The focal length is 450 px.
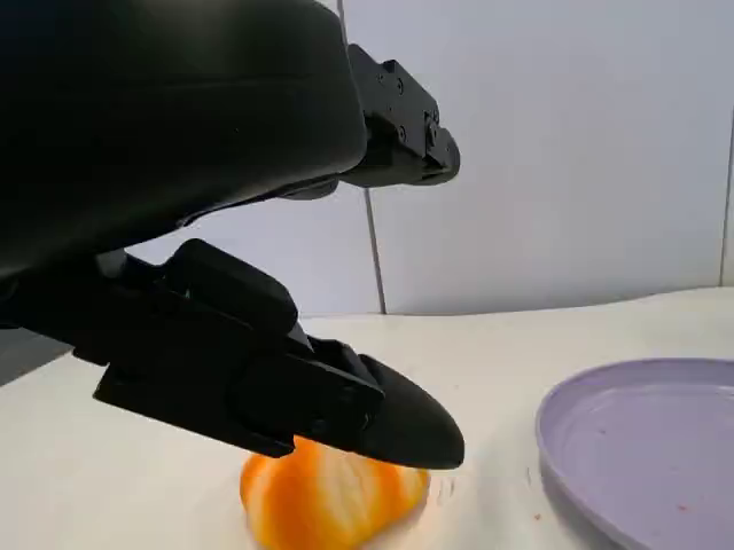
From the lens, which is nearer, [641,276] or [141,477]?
[141,477]

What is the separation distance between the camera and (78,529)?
0.927 feet

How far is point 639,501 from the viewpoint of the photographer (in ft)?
0.777

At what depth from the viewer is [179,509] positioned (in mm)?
288

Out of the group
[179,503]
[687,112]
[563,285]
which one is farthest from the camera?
[563,285]

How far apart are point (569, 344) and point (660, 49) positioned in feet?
1.036

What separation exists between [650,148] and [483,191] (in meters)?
0.183

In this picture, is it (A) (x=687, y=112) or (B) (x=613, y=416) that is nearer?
(B) (x=613, y=416)

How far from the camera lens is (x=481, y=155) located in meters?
0.518

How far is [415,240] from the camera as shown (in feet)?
1.855

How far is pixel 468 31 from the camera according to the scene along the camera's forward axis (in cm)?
47.7

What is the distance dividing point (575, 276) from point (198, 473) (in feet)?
1.503

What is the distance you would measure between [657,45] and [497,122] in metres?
0.171

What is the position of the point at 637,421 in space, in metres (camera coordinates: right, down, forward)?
(0.174, 0.096, 0.296)

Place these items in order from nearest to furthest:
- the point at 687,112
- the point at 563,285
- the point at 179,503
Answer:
1. the point at 179,503
2. the point at 687,112
3. the point at 563,285

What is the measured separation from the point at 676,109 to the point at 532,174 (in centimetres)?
15.6

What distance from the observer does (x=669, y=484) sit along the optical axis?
24.5 cm

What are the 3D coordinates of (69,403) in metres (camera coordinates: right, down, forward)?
(-0.323, 0.136, 0.475)

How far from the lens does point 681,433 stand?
0.281 m

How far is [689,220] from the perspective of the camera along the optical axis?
0.508m

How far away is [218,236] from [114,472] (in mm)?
340

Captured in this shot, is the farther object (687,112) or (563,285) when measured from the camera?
(563,285)

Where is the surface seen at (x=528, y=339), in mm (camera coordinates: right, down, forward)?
(160, 65, 466)
